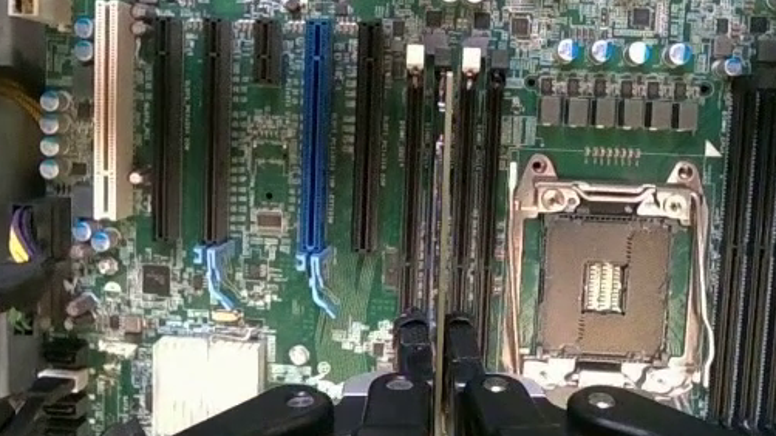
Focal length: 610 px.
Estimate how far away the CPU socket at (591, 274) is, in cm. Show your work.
Physical size: about 7.6 cm
Endpoints: (509, 271), (705, 280)
Size in the image = sqrt((705 - 509)^2 + (280 - 271)^2) = 196 px
Depth = focal length * physical size / size in the image = 610 * 7.6 / 196 = 23.7 cm
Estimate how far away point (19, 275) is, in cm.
19.0
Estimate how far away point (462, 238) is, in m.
0.239
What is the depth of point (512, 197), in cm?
23.8
